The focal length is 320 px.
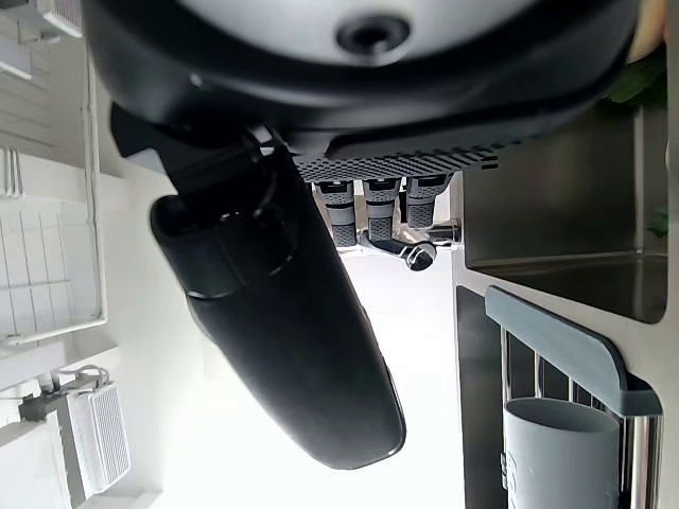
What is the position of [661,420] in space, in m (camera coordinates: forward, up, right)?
(0.129, -0.065, 0.132)

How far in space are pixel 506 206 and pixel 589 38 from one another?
35.8 cm

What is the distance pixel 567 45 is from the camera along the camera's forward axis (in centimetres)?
4.4

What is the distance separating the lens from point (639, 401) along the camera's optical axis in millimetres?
141

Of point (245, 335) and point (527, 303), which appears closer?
point (245, 335)

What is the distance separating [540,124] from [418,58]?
0.026 m

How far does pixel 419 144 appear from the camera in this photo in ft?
0.203

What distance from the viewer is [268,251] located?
0.057 metres

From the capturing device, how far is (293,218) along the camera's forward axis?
0.193 ft

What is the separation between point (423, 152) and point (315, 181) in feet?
0.144

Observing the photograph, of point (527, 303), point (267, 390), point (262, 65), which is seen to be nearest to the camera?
point (262, 65)

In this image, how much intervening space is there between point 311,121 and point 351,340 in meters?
0.044

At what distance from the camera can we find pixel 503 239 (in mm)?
368

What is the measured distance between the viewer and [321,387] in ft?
0.230

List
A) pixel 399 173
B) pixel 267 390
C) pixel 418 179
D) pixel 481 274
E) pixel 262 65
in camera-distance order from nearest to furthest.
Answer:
1. pixel 262 65
2. pixel 267 390
3. pixel 399 173
4. pixel 418 179
5. pixel 481 274

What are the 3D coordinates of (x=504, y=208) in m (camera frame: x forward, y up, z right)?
(0.366, 0.061, 0.189)

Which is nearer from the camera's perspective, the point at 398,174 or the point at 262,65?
the point at 262,65

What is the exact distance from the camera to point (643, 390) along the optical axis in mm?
140

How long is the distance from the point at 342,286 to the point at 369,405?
0.031m

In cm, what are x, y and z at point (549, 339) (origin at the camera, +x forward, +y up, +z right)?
(21.0, -5.1, 13.8)

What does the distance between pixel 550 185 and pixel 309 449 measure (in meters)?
0.389

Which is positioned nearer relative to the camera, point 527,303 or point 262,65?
point 262,65

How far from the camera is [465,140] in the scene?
0.196ft
